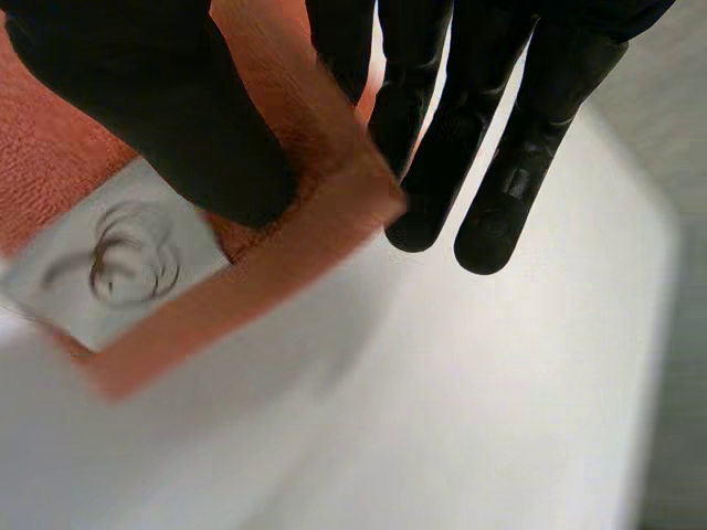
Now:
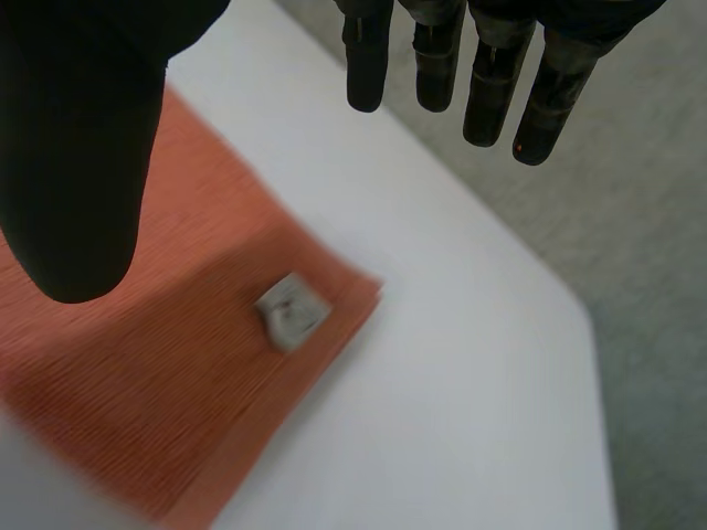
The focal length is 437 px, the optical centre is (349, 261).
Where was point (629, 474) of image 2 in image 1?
[683, 394]
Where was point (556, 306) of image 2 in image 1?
[642, 217]
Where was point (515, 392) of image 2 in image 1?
[581, 273]
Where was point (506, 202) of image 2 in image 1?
[612, 108]
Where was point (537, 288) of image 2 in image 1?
[626, 197]
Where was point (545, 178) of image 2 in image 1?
[661, 83]
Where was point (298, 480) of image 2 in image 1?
[394, 279]
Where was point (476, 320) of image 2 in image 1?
[557, 208]
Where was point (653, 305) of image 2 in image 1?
out of view
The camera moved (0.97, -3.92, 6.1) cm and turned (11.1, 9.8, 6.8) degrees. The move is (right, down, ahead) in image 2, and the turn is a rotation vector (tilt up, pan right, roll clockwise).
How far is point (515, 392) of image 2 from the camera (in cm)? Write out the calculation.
Same point in image 1: (581, 273)
Lens distortion: small
Corrected for the turn = (581, 273) rotated by (-11.1, -9.8, -6.8) degrees = (500, 333)
Shift in y = 333 - 392 = -59 px
Pixels from centre = 333 - 261 = 72 px
Depth = (focal length · move down - pixels from centre · move ahead) / shift = (437 · (-3.92) - 72 · 6.1) / (-59) = (-1713.04 - 439.2) / (-59) = -2152.24 / (-59) = 36.5 cm
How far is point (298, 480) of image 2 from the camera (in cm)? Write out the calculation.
Same point in image 1: (394, 279)
Lens distortion: small
Corrected for the turn = (394, 279) rotated by (-11.1, -9.8, -6.8) degrees = (326, 364)
Shift in y = 364 - 480 = -116 px
Pixels from centre = 364 - 261 = 103 px
Depth = (focal length · move down - pixels from centre · move ahead) / shift = (437 · (-3.92) - 103 · 6.1) / (-116) = (-1713.04 - 628.3) / (-116) = -2341.34 / (-116) = 20.2 cm
